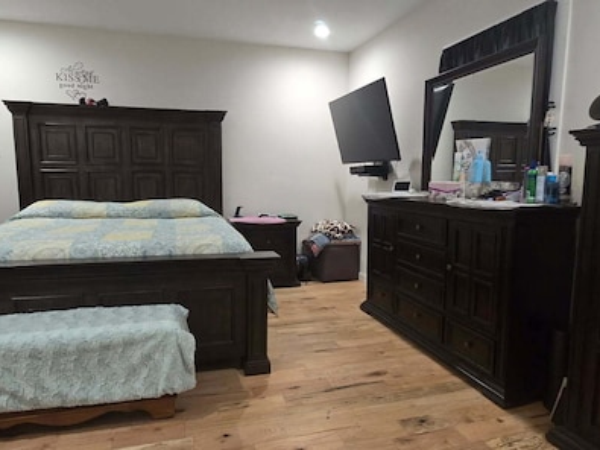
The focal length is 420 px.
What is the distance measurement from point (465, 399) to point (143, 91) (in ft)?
12.9

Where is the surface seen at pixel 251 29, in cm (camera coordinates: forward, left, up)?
(405, 48, 189)

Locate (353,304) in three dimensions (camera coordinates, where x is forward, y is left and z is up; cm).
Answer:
(373, -47, -71)

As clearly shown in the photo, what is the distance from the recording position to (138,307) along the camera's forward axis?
82.7 inches

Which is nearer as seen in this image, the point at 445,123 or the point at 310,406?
the point at 310,406

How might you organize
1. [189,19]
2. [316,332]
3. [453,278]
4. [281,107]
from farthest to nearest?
[281,107], [189,19], [316,332], [453,278]

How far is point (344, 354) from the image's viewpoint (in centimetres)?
269

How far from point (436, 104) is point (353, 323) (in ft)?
6.06

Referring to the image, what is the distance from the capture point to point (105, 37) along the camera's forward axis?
4.08 m

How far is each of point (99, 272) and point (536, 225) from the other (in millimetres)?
2228

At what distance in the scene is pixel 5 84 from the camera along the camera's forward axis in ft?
12.8

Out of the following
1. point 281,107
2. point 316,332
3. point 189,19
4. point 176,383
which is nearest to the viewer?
point 176,383

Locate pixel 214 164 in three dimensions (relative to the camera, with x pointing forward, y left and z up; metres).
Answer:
(4.27, 0.88, 0.61)

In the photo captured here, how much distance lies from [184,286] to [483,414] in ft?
5.45

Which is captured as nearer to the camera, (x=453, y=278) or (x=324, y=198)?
(x=453, y=278)

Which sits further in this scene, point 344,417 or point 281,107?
point 281,107

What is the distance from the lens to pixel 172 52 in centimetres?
429

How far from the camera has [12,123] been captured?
381cm

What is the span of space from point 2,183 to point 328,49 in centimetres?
365

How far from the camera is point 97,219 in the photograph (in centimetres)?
346

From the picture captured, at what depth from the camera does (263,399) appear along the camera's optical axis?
2157 millimetres

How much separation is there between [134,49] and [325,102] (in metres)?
2.10

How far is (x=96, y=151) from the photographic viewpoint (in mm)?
3973
